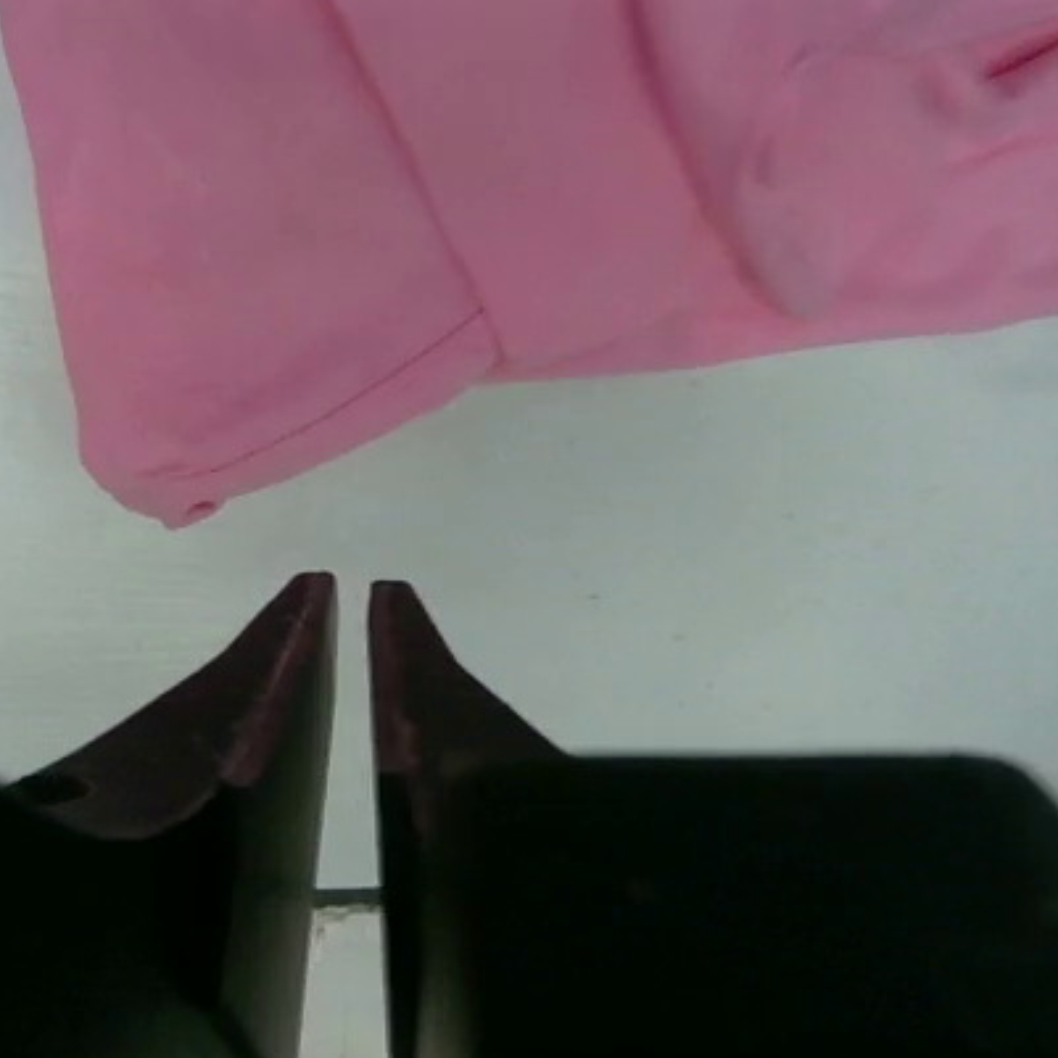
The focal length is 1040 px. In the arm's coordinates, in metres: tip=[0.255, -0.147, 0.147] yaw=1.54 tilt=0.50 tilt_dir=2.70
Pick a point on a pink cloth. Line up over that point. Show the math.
Pink cloth: pixel (410, 117)
Where the gripper would land: (267, 349)
Gap right in the image ≈ 0.037 m
Gap up in the image ≈ 0.054 m
Image right, in the arm's axes = (cos(yaw), sin(yaw)) = (cos(1.54), sin(1.54)) = (0.031, 1.000)
Image up, in the arm's axes = (-sin(yaw), cos(yaw)) = (-1.000, 0.031)
Move = gap right · image right + gap up · image up = 0.037 · (0.031, 1.000) + 0.054 · (-1.000, 0.031) = (-0.053, 0.039) m
Goal = tip + move = (0.255, -0.147) + (-0.053, 0.039) = (0.202, -0.108) m
Length of the move = √((-0.053)² + 0.039²) = 0.066 m
Lined up before the move (within 0.02 m)? 0.066 ≥ 0.02, so no
